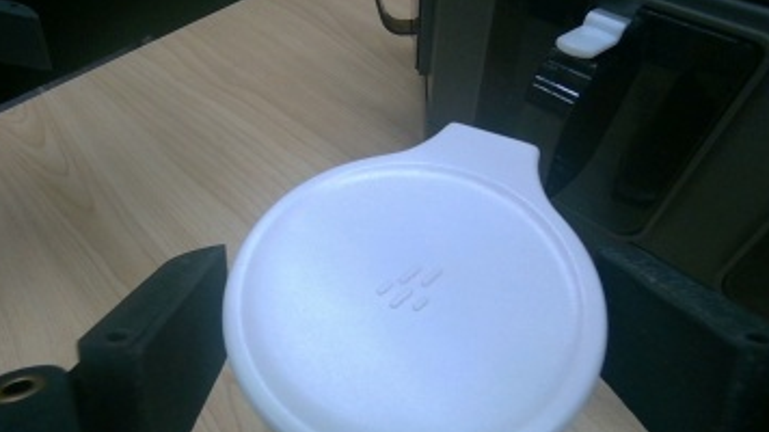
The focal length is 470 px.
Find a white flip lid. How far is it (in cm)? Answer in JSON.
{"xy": [415, 314], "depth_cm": 7.7}
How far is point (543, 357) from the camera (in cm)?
7.2
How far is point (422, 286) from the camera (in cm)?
8.0
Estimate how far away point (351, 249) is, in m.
0.09
